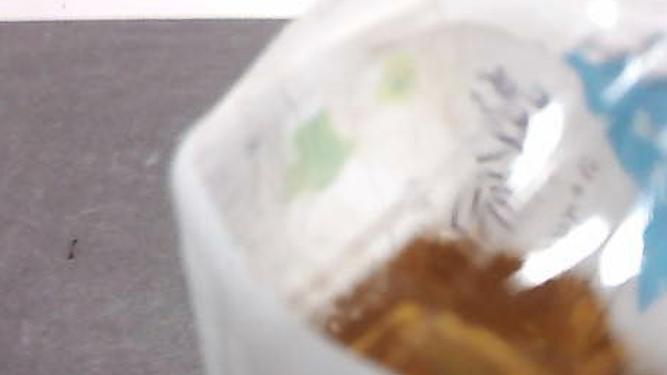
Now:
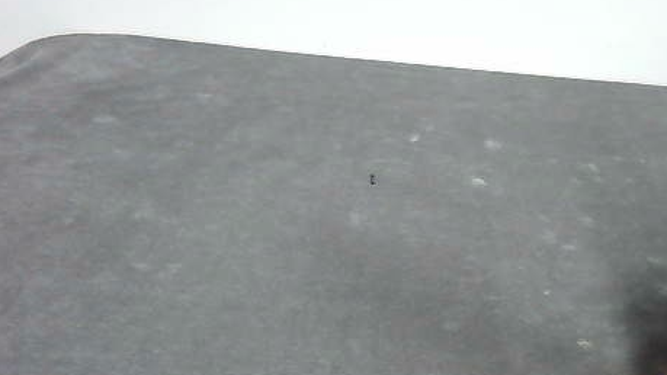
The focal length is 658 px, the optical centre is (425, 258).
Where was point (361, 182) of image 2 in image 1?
[54, 257]
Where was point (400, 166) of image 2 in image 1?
[118, 217]
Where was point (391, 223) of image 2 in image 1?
[78, 331]
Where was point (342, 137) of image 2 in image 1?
[49, 173]
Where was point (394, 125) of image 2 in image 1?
[129, 139]
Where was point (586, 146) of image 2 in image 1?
hidden
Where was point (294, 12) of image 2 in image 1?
out of view
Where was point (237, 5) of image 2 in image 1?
out of view
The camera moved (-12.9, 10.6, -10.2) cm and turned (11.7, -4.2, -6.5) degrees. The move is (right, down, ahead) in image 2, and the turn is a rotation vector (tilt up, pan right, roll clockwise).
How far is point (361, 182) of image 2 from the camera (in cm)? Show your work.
In image 1: (54, 257)
Lens distortion: small
Without the rotation = (54, 257) rotated by (-11.7, 4.2, 6.5) degrees = (105, 352)
Parallax in x = 105 - 361 = -256 px
Pixels from centre = 105 - 425 = -320 px
Depth = (focal length · move right - pixels from centre · move ahead) / parallax = (658 · (-12.9) - (-320) · (-10.2)) / (-256) = (-8488.2 - 3264) / (-256) = -11752.2 / (-256) = 45.9 cm
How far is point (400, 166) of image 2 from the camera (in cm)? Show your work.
In image 1: (118, 217)
Lens distortion: small
Without the rotation = (118, 217) rotated by (-11.7, 4.2, 6.5) degrees = (173, 320)
Parallax in x = 173 - 400 = -227 px
Pixels from centre = 173 - 425 = -252 px
Depth = (focal length · move right - pixels from centre · move ahead) / parallax = (658 · (-12.9) - (-252) · (-10.2)) / (-227) = (-8488.2 - 2570.4) / (-227) = -11058.6 / (-227) = 48.7 cm
